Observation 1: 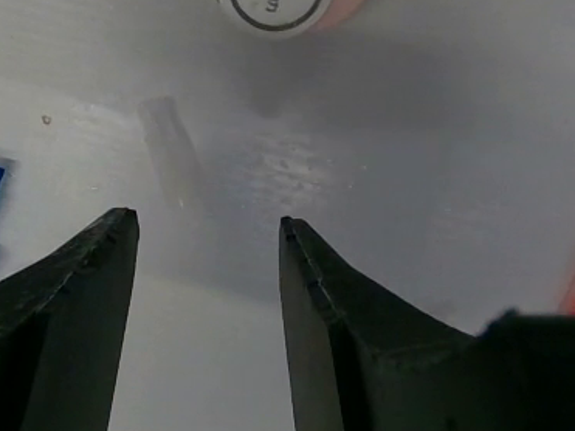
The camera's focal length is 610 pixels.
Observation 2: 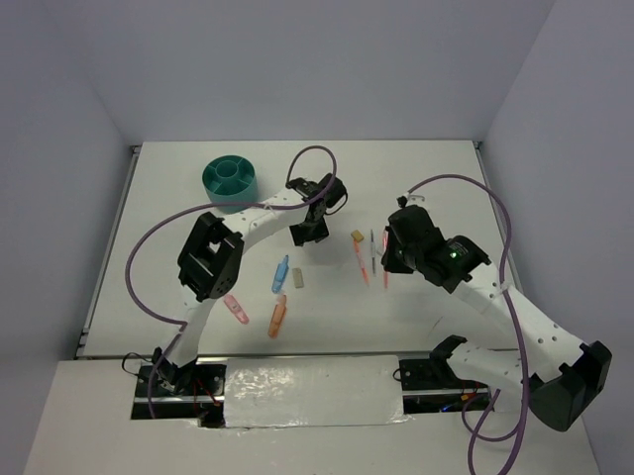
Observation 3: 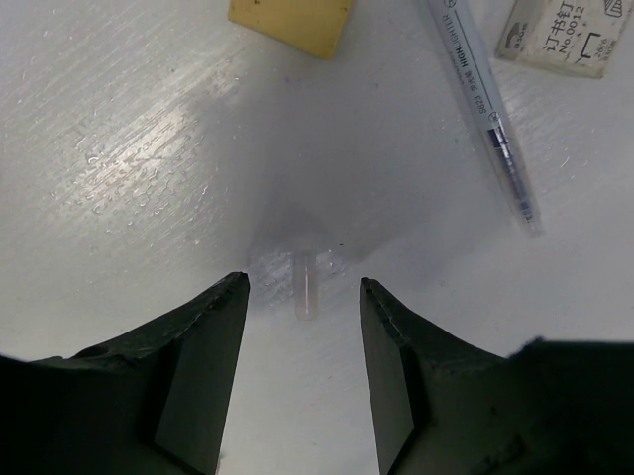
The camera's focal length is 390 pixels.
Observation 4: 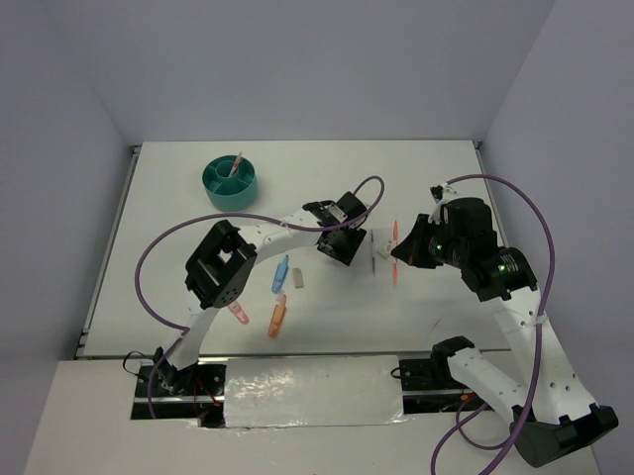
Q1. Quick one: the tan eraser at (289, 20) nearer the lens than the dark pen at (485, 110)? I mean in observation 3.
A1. yes

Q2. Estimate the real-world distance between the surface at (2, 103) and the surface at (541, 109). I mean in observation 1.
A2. about 15.4 cm

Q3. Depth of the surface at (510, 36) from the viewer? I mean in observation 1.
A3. about 16.6 cm

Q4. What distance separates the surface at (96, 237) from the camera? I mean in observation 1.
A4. about 12.0 cm

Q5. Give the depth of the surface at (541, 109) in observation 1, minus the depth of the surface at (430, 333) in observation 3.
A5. 8.9 cm

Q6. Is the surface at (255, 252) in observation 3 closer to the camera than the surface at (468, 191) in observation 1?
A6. yes

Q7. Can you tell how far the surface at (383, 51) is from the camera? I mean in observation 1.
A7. about 16.5 cm

